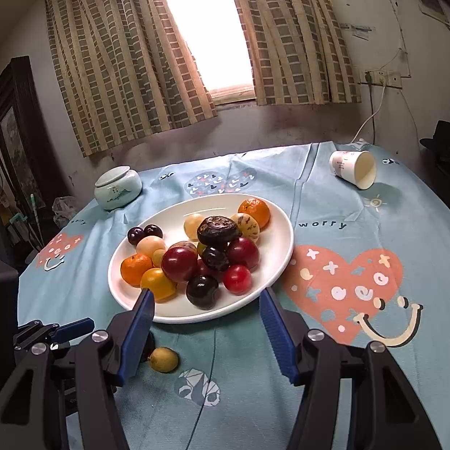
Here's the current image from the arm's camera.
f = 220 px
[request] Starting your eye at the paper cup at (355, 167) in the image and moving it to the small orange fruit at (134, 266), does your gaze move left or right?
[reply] left
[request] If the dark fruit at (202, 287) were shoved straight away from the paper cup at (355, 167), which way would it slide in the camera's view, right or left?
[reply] left
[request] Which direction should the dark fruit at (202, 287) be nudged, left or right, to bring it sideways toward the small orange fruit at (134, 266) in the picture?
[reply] left
